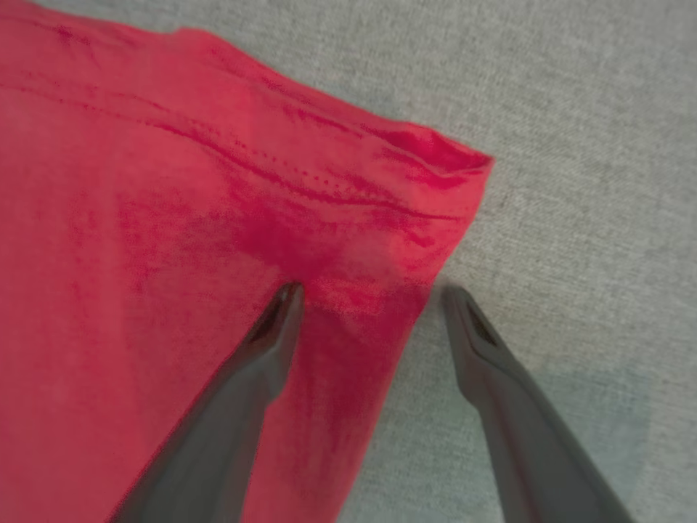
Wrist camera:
(1) Distance of the spot at [389, 355] from the lens? Answer in cm.
Solution: 11.4cm
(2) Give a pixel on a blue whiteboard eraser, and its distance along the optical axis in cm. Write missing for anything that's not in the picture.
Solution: missing
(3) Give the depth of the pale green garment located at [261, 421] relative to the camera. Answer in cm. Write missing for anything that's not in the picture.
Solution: missing
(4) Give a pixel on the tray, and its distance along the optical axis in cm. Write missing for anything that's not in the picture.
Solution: missing
(5) Is the spot at [520, 142] nearer than 4cm to the camera or not?
Solution: Nope
